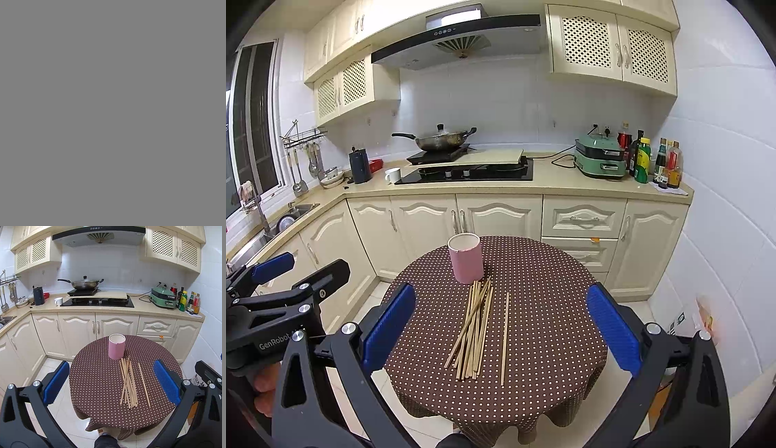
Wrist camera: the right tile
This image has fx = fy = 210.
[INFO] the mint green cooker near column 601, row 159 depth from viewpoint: 909 millimeters.
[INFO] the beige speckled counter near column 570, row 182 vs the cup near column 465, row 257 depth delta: 436 millimeters.
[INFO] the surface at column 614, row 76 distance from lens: 775 millimeters.
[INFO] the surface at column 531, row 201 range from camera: 940 millimeters.
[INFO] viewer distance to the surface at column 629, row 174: 1041 millimeters.
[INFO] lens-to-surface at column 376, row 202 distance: 1084 millimeters.
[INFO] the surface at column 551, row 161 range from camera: 1265 millimeters.
